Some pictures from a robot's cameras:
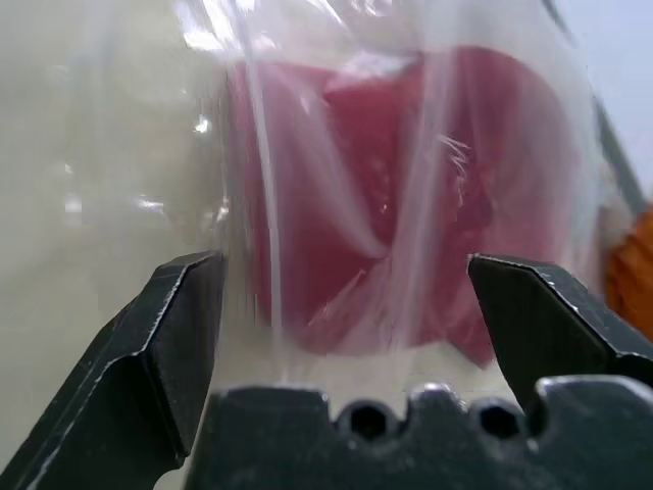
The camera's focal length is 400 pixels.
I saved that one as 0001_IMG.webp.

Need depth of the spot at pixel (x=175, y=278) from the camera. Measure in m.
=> From where the picture was taken, the spot at pixel (x=175, y=278) is about 0.074m away.
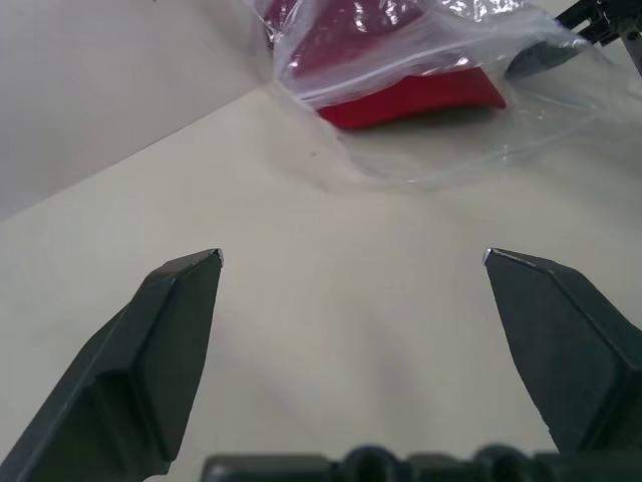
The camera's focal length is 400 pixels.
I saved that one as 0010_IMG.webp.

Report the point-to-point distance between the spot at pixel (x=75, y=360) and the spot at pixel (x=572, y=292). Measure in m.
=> A string stretched from the spot at pixel (x=75, y=360) to the spot at pixel (x=572, y=292) would measure 0.086m.
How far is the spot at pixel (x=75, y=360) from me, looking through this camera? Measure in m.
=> Seen from the camera, the spot at pixel (x=75, y=360) lies at a depth of 0.063m.
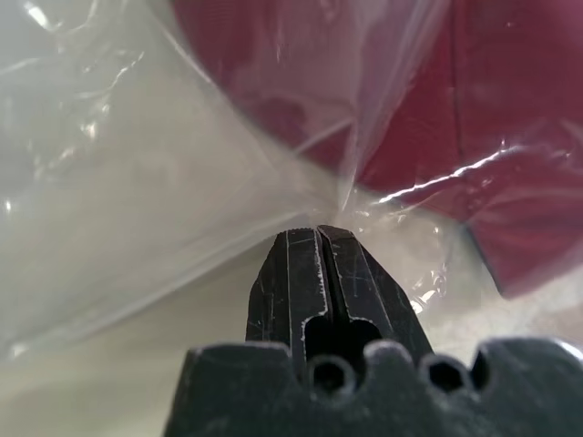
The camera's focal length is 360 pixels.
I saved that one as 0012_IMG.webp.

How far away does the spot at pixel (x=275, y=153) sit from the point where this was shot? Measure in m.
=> The image puts the spot at pixel (x=275, y=153) at a depth of 0.104m.
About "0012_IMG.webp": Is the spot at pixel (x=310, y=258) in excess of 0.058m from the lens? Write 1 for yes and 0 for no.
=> 1
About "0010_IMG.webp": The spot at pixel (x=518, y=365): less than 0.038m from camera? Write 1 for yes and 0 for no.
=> 0
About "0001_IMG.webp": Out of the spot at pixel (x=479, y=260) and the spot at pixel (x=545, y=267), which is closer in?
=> Of the spot at pixel (x=479, y=260) and the spot at pixel (x=545, y=267), the lower depth value goes to the spot at pixel (x=545, y=267).
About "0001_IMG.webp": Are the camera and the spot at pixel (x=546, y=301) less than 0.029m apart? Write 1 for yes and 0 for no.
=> 0
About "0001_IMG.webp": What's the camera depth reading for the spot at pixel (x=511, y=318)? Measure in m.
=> The spot at pixel (x=511, y=318) sits 0.083m from the camera.
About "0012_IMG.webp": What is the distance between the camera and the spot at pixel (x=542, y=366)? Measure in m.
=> The spot at pixel (x=542, y=366) is at a depth of 0.048m.
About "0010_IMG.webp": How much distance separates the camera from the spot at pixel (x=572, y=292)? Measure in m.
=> The z-distance from the camera to the spot at pixel (x=572, y=292) is 0.071m.
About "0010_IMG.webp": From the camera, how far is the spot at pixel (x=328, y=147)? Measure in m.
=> Looking through the camera, the spot at pixel (x=328, y=147) is about 0.277m away.
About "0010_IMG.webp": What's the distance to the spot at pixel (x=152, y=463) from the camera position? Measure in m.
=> The spot at pixel (x=152, y=463) lies at roughly 0.069m from the camera.
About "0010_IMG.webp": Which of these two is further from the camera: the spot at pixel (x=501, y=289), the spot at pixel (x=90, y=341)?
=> Of the spot at pixel (x=501, y=289) and the spot at pixel (x=90, y=341), the one sitting further away is the spot at pixel (x=501, y=289).
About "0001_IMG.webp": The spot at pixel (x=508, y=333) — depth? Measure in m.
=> The depth at the spot at pixel (x=508, y=333) is 0.084m.
